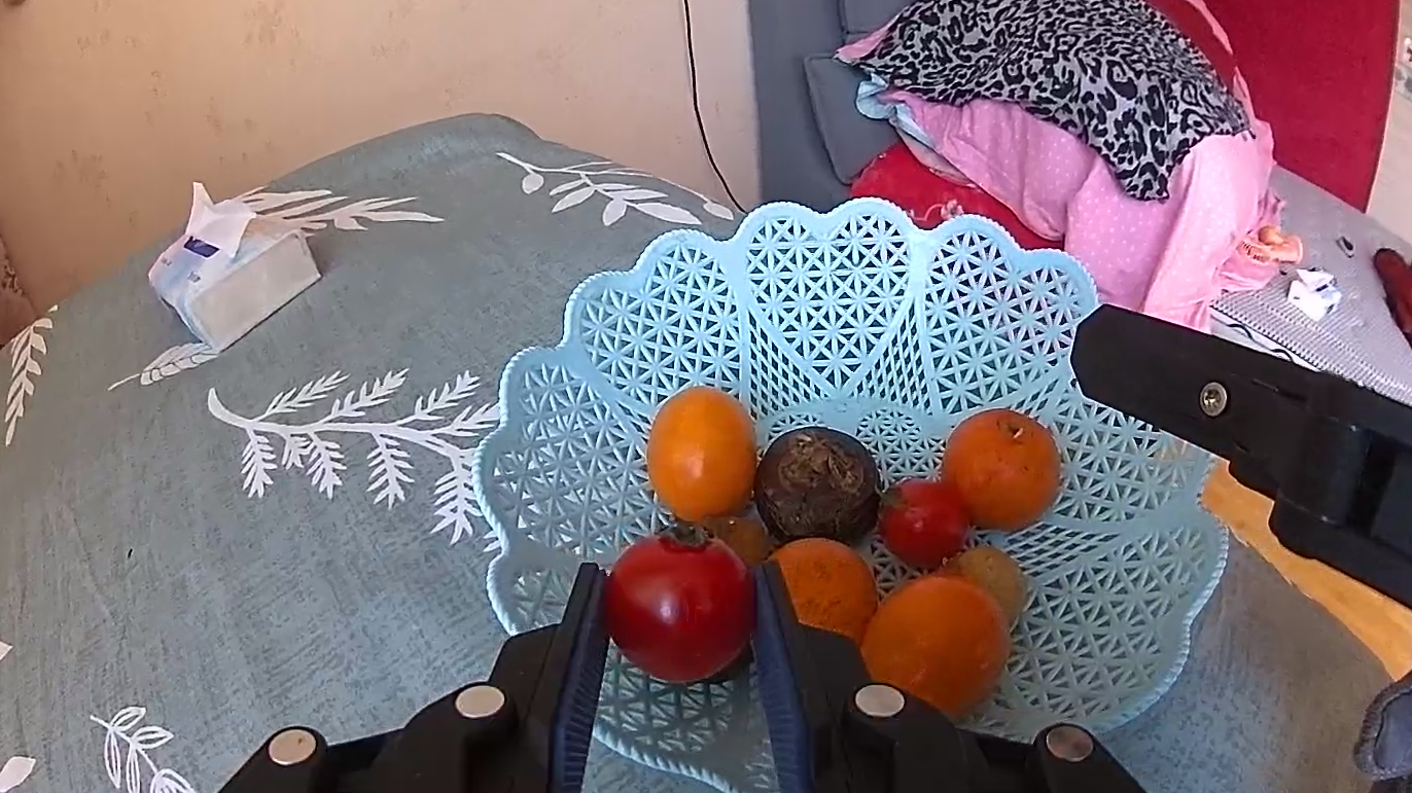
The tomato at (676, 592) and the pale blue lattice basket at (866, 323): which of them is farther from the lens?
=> the pale blue lattice basket
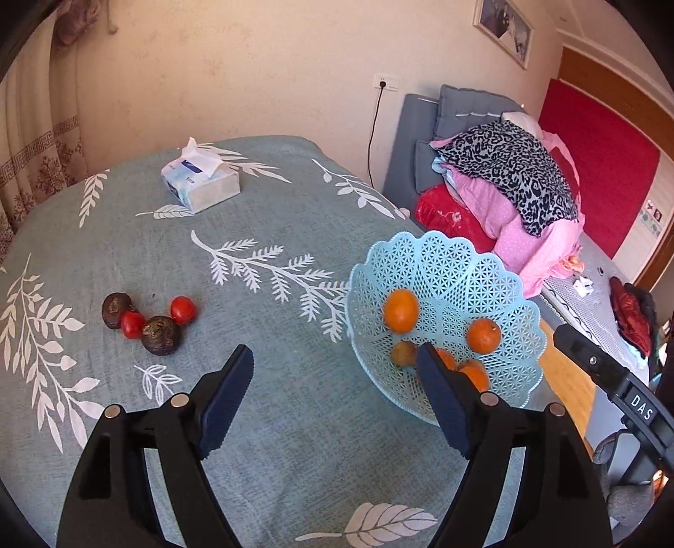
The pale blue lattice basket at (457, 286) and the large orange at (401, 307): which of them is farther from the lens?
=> the pale blue lattice basket
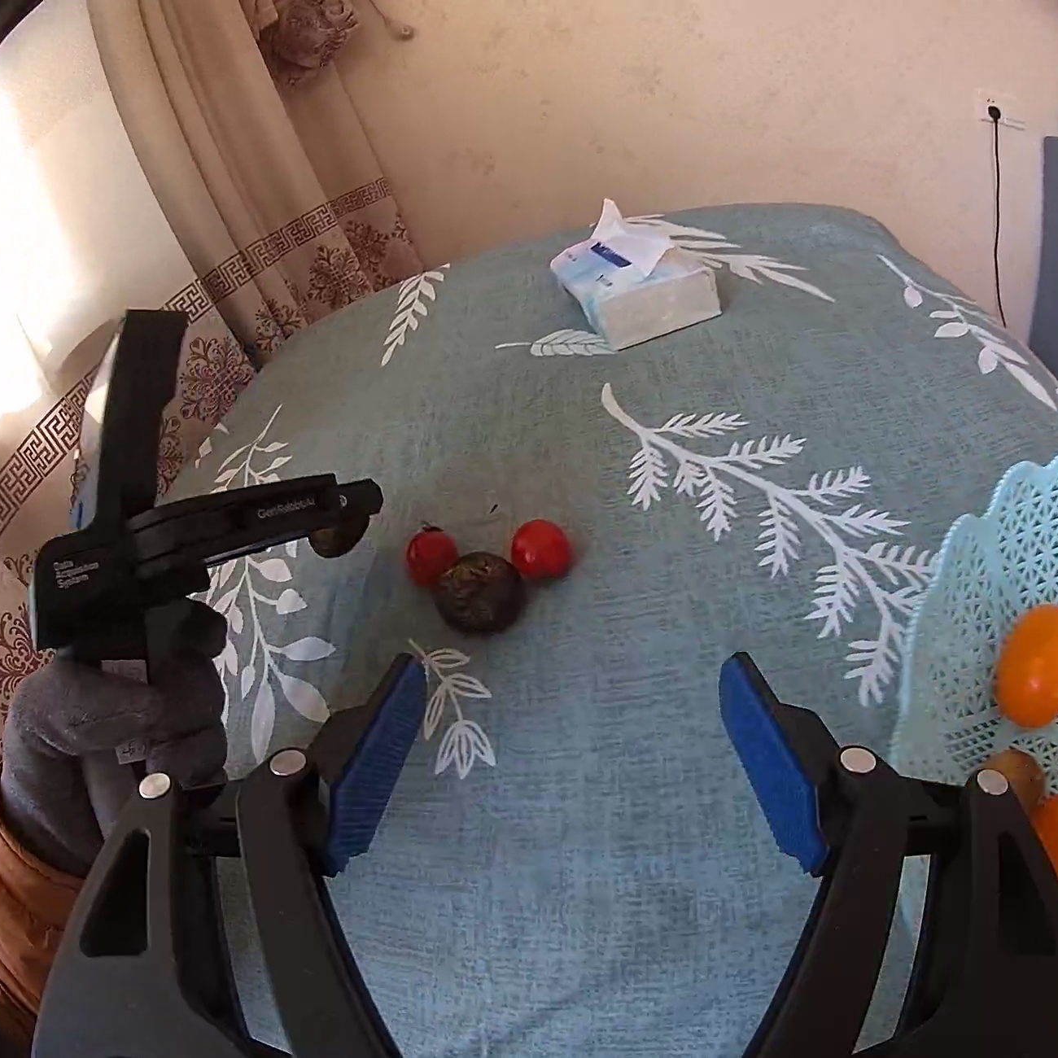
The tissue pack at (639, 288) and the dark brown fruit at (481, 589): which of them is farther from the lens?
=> the tissue pack
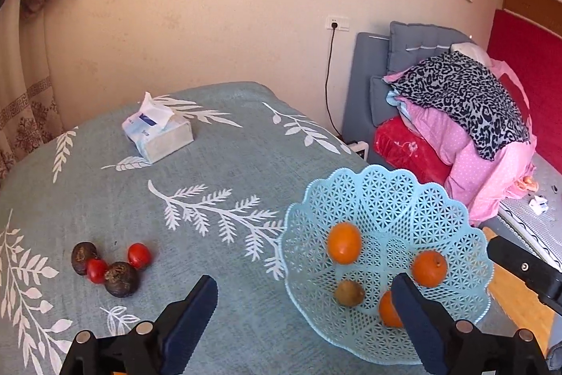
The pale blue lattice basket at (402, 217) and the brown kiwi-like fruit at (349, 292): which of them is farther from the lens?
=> the pale blue lattice basket
